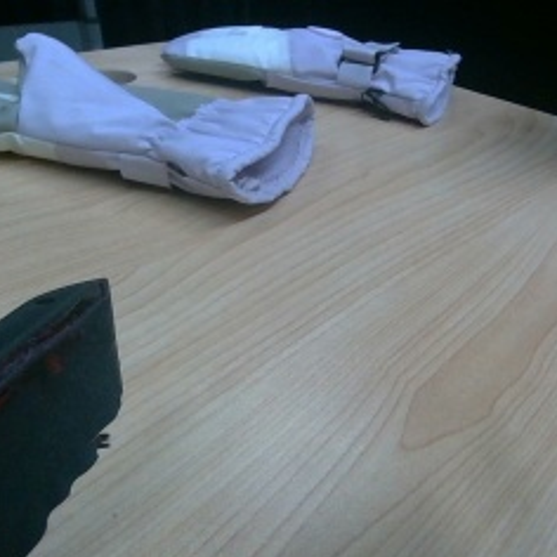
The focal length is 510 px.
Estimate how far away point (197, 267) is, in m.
0.220
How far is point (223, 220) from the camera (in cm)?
25.5
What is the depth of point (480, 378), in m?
0.181
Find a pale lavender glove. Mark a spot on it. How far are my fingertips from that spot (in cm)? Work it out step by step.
Where the fingertips would meet: pixel (364, 317), depth ≈ 11.4 cm
Pale lavender glove: pixel (312, 62), depth ≈ 39.4 cm
Ahead = object depth - fingertip depth = 39.4 - 11.4 = 28.0 cm
Right of the fingertips ≈ -1.6 cm
Down from the fingertips ≈ -17.8 cm
Straight-line distance = √(ahead² + right² + down²) = √(28.0² + (-1.6)² + (-17.8)²) = 33.2 cm
